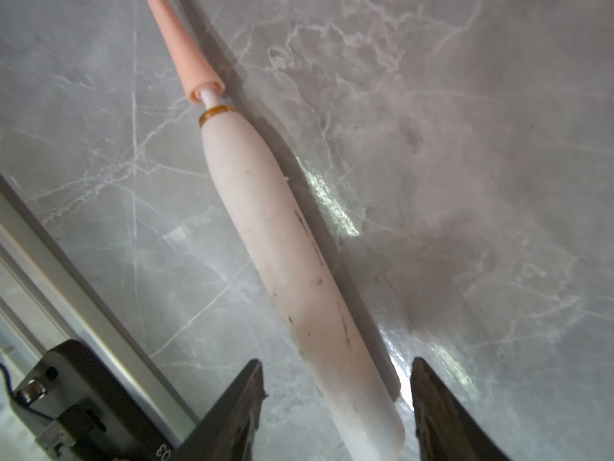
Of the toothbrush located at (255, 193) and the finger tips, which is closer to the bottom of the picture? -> The finger tips.
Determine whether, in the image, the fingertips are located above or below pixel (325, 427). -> Above.
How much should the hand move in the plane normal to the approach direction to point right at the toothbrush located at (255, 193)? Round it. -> 3 centimeters to the left / 6 centimeters up.
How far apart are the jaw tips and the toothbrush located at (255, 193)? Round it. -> 7 centimeters.
